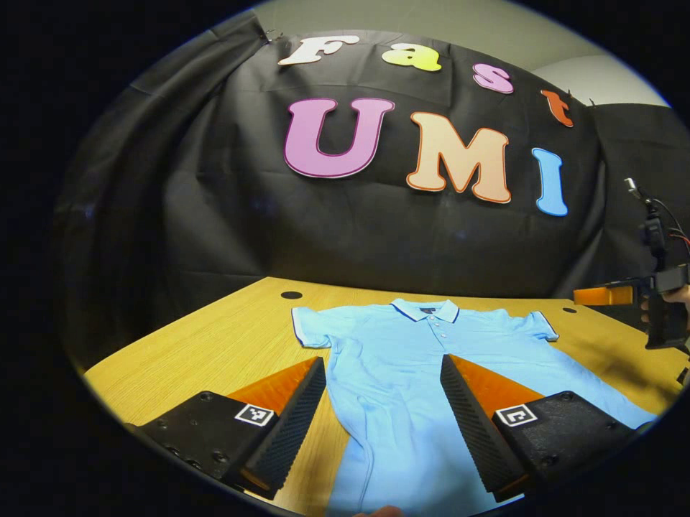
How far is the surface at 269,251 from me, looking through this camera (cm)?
66.1 centimetres
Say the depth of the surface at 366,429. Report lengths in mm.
160 millimetres
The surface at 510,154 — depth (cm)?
51.2 centimetres
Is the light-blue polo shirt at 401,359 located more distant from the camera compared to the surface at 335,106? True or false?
False
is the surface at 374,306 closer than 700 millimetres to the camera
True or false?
True
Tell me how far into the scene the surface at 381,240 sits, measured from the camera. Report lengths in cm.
61.2 centimetres
